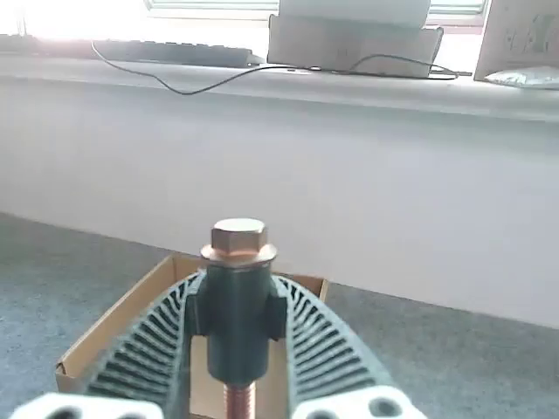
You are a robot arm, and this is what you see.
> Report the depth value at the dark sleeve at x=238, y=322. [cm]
about 10.8 centimeters
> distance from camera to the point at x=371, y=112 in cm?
about 44.2 centimeters
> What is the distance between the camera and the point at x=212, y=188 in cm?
about 54.3 centimeters
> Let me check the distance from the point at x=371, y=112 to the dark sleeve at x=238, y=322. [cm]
about 37.8 centimeters
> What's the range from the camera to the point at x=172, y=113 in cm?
about 51.9 centimeters
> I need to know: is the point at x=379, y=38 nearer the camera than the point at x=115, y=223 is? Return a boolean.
true
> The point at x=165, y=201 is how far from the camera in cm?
about 57.5 centimeters
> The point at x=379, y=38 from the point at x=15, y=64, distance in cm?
about 48.1 centimeters
